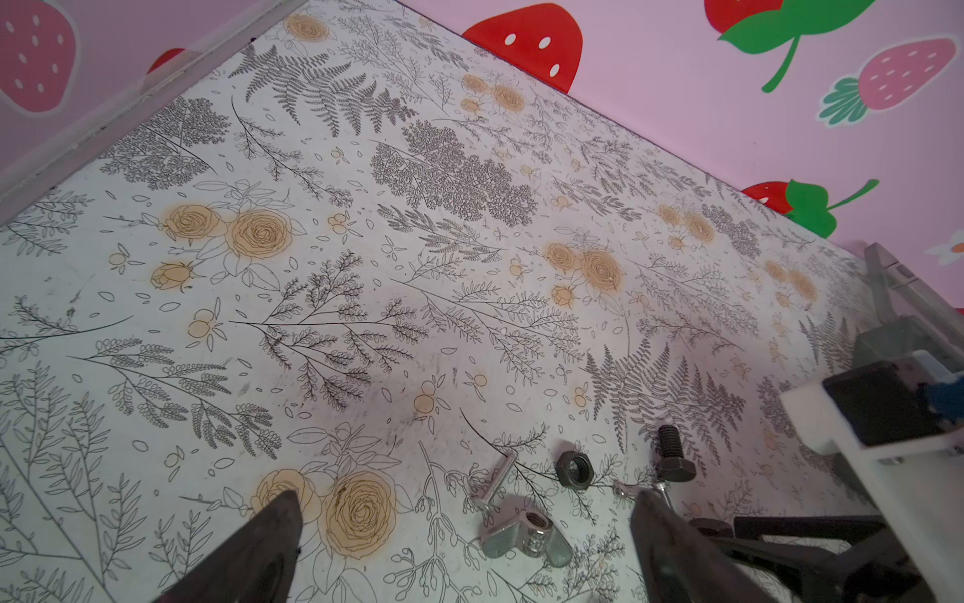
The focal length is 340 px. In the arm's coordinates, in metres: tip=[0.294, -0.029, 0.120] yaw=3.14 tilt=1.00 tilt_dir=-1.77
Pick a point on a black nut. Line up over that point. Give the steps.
Black nut: pixel (574, 468)
Spot straight below the gripper: (413, 508)
Gap right in the image ≈ 0.104 m
Gap up in the image ≈ 0.022 m
Image right, in the arm's axes = (cos(yaw), sin(yaw)) = (cos(3.14), sin(3.14)) = (-1.000, 0.002)
Image up, in the arm's axes = (-sin(yaw), cos(yaw)) = (-0.002, -1.000)
Move = gap right · image right + gap up · image up = 0.104 · (-1.000, 0.002) + 0.022 · (-0.002, -1.000) = (-0.104, -0.022) m
Target = tip + move = (0.294, -0.029) + (-0.104, -0.022) = (0.190, -0.051) m
Length of the move = √((-0.104)² + (-0.022)²) = 0.106 m
Lined up before the move (within 0.02 m)? 0.106 ≥ 0.02, so no
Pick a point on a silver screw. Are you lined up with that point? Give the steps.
Silver screw: pixel (483, 501)
Spot straight below the gripper: (413, 508)
Gap right in the image ≈ 0.040 m
Gap up in the image ≈ 0.003 m
Image right, in the arm's axes = (cos(yaw), sin(yaw)) = (cos(3.14), sin(3.14)) = (-1.000, 0.002)
Image up, in the arm's axes = (-sin(yaw), cos(yaw)) = (-0.002, -1.000)
Move = gap right · image right + gap up · image up = 0.040 · (-1.000, 0.002) + 0.003 · (-0.002, -1.000) = (-0.040, -0.003) m
Target = tip + move = (0.294, -0.029) + (-0.040, -0.003) = (0.254, -0.032) m
Length of the move = √((-0.040)² + (-0.003)²) = 0.040 m
Lined up (within 0.02 m)? 0.040 ≥ 0.02, so no
